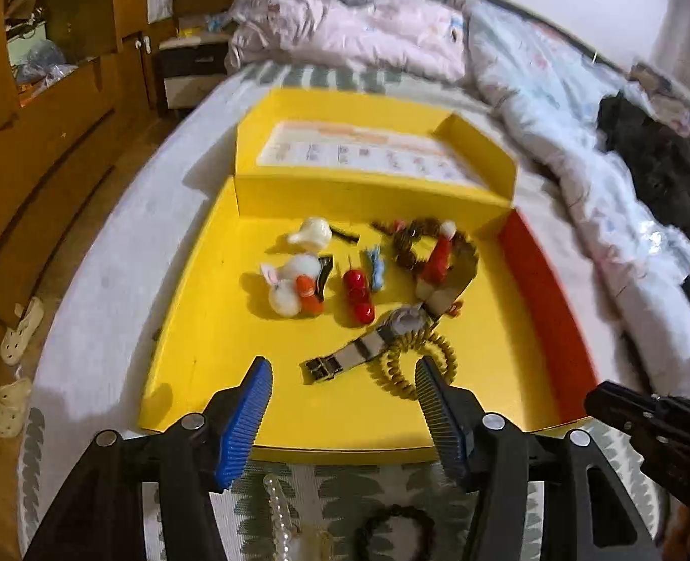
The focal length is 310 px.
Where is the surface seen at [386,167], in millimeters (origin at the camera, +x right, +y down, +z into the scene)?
(49, -131, 343)

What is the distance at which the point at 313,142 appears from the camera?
1.251 feet

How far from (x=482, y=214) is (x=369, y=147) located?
0.170m

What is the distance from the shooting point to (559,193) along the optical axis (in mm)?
450

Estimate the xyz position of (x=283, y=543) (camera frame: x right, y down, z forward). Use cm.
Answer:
(-3.7, 16.2, 13.9)

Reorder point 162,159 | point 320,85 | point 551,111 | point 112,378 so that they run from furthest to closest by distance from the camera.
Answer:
point 551,111, point 320,85, point 162,159, point 112,378

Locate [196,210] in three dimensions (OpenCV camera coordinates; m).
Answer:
(-0.168, -0.079, 0.318)

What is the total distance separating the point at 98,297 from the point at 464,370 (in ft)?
1.168

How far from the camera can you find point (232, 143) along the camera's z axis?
410mm

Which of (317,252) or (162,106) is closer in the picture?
(317,252)

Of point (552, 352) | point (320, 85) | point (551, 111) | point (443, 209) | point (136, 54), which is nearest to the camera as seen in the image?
point (552, 352)

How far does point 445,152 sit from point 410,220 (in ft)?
0.549

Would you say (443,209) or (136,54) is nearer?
(443,209)

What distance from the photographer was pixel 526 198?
431mm

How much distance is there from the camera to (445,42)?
2.418ft

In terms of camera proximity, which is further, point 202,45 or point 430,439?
point 202,45

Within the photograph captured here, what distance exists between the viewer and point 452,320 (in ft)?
0.893

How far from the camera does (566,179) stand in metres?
0.421

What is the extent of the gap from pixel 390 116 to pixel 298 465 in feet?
1.716

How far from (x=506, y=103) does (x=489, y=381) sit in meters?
0.702

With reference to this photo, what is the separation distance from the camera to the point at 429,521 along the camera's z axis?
0.173m

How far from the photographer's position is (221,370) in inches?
8.73

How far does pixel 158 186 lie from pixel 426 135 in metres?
0.432
